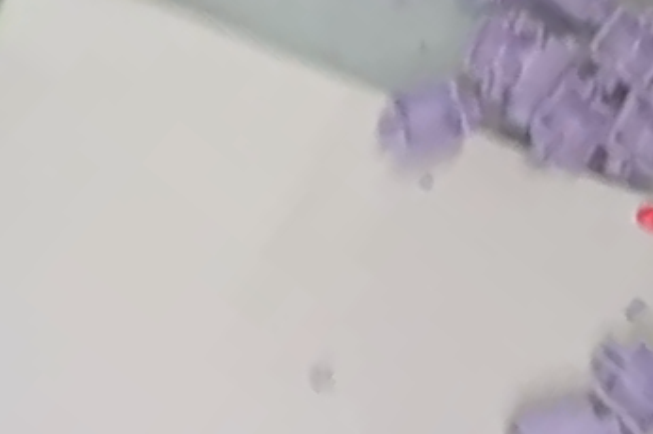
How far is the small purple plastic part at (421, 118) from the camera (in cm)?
30.2
